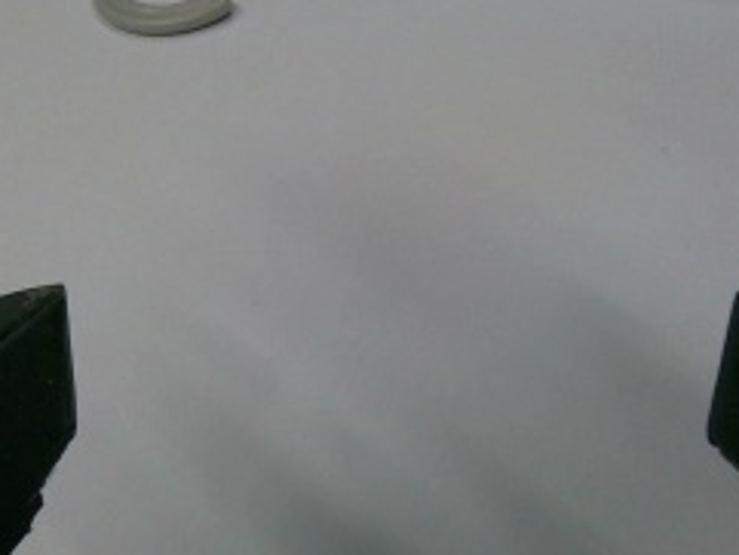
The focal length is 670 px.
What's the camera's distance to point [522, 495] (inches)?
5.3

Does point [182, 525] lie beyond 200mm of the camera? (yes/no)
No.

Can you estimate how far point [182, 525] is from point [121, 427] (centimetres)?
2.7

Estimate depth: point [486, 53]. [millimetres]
203

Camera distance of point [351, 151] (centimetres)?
18.5

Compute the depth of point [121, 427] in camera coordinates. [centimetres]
14.5

